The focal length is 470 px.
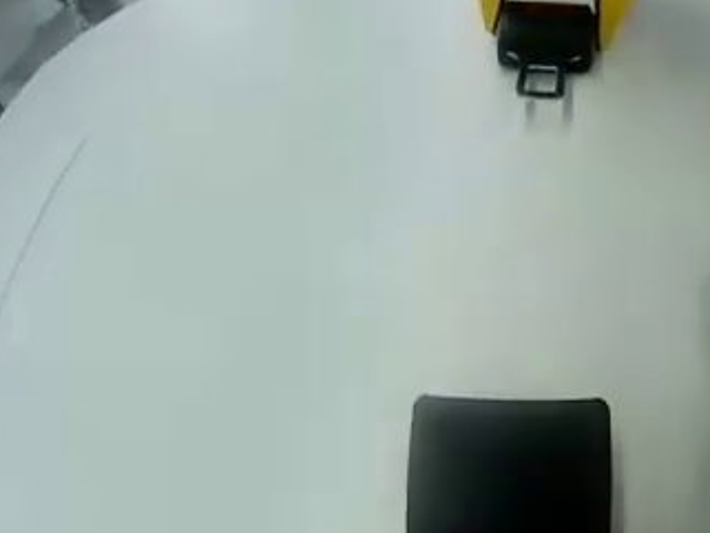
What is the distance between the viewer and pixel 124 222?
246 millimetres

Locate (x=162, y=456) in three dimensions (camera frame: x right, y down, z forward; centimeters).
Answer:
(-7.8, 6.5, 15.9)

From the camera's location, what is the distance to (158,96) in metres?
0.33

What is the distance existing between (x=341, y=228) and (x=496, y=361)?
82 mm

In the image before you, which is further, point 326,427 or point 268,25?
point 268,25

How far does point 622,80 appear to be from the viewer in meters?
0.20

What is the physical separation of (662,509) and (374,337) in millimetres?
106

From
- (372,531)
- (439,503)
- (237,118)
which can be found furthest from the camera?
(237,118)

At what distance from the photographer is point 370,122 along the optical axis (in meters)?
0.22

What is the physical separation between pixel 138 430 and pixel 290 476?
75 mm

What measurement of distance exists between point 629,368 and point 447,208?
0.09 m

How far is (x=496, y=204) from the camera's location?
6.74 inches

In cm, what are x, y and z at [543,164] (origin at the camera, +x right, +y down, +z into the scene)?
(7.3, -4.3, 17.7)

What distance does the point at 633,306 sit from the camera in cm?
13.3

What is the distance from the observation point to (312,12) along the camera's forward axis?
32.8 cm

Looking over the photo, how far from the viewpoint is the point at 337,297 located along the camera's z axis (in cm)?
17.0

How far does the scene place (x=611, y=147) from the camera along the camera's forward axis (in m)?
0.17

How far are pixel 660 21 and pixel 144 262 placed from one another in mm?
326

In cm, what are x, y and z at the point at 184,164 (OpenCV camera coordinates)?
(-10.0, -6.0, 25.4)

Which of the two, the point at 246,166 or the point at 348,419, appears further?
the point at 246,166

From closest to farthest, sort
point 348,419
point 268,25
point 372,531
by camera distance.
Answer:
point 372,531, point 348,419, point 268,25

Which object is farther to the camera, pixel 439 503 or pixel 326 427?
pixel 326 427

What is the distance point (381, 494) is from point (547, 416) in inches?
2.33
